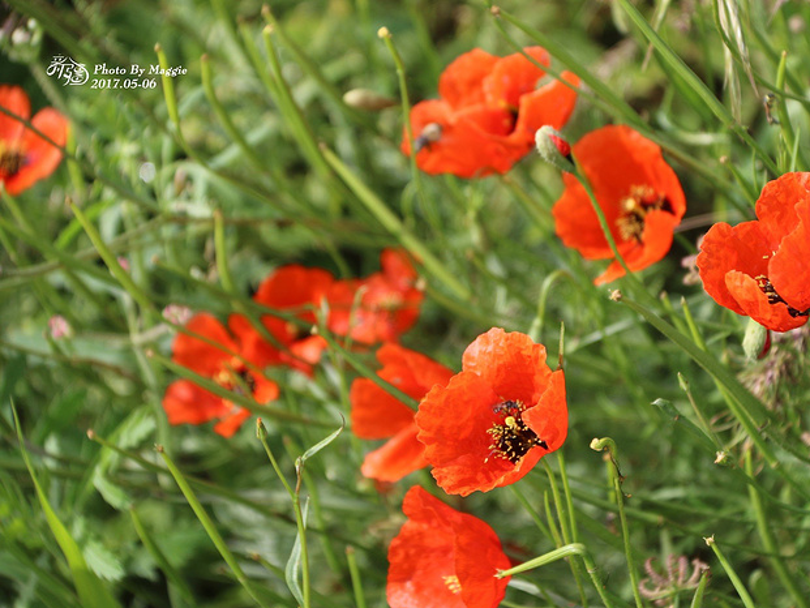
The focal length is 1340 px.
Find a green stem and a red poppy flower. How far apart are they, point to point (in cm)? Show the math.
Green stem: pixel (407, 116), depth ≈ 55.2 cm
Red poppy flower: pixel (487, 114), depth ≈ 58.8 cm
Difference across the image ≈ 3.4 cm
Depth difference = 58.8 - 55.2 = 3.6 cm
Distance = sqrt(difference across the image^2 + depth difference^2) = sqrt(3.4^2 + 3.6^2) = 5.0 cm
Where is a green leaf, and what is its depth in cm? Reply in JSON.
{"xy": [296, 562], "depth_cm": 47.4}
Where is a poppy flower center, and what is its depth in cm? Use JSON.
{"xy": [511, 432], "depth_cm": 51.3}
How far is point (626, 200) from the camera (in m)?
0.59
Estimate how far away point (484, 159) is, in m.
0.58
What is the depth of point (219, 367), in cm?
68.7
